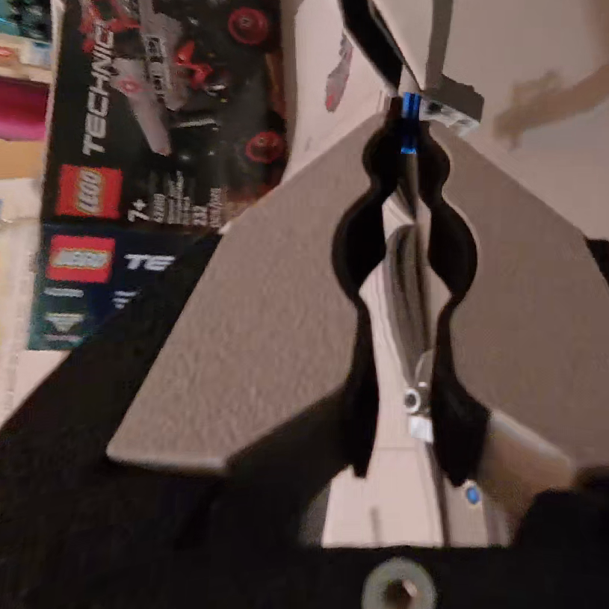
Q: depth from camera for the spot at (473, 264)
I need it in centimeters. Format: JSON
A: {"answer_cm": 9.0}
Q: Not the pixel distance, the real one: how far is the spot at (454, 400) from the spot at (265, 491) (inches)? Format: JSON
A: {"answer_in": 0.9}
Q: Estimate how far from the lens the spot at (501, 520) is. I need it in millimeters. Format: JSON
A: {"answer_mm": 198}
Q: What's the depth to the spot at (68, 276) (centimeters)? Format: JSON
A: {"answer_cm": 36.8}
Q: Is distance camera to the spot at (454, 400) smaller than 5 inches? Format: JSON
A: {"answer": true}
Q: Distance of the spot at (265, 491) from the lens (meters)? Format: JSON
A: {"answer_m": 0.072}
